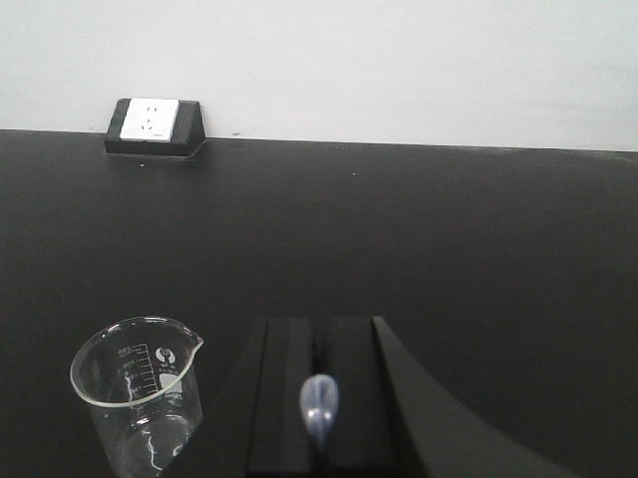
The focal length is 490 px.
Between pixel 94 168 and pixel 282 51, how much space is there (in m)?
0.35

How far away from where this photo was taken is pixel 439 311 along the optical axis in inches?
19.25

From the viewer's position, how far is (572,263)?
558 millimetres

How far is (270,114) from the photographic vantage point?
855 millimetres

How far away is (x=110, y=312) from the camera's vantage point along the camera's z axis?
490mm

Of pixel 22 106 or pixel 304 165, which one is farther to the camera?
pixel 22 106

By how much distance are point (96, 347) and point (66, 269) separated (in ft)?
0.85

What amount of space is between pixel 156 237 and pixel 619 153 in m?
0.74

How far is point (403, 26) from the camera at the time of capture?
2.489 feet

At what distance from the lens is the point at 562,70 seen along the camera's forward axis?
0.77 m

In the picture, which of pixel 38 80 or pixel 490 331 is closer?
pixel 490 331

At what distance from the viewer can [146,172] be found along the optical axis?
761mm

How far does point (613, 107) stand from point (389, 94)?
357 millimetres

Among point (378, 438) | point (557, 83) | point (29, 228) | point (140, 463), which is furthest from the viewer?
point (557, 83)

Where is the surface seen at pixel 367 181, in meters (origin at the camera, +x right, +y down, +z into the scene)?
(0.072, -0.064, 0.734)

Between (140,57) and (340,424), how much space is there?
2.822ft

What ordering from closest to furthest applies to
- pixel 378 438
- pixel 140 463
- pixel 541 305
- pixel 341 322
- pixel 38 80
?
pixel 378 438 < pixel 341 322 < pixel 140 463 < pixel 541 305 < pixel 38 80

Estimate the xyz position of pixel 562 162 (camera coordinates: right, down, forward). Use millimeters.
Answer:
(386, -98, 783)

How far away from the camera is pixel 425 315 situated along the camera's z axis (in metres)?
0.48

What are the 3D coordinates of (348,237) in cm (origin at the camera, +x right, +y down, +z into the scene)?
(3.6, 1.6, 60.4)

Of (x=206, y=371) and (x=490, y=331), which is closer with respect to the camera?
(x=206, y=371)

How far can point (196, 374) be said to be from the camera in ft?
1.38

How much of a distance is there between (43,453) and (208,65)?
2.077 feet
